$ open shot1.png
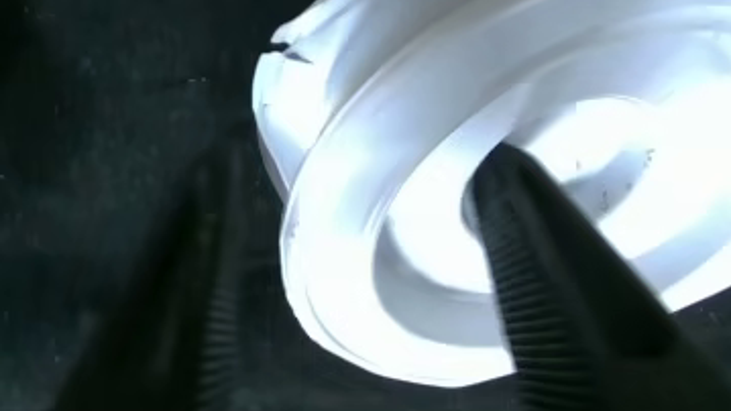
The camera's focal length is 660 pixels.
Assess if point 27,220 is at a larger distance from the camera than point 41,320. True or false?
False.
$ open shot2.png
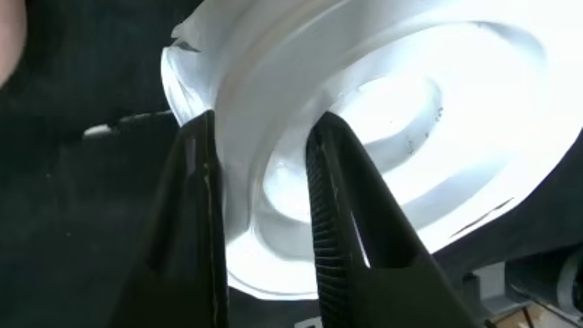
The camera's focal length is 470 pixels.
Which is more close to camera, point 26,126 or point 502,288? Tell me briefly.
That would be point 26,126.
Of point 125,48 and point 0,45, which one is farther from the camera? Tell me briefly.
Probably point 125,48.
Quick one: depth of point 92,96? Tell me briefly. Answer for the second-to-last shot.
Close to 112 millimetres.
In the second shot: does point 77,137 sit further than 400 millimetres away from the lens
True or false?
False.
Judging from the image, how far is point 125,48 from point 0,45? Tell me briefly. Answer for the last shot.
66 millimetres or so.
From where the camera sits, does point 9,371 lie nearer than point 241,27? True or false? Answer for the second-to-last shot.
False.
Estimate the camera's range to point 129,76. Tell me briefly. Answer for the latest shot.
I'd say 200 millimetres.
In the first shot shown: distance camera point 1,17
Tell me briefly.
Looks like 97 millimetres.
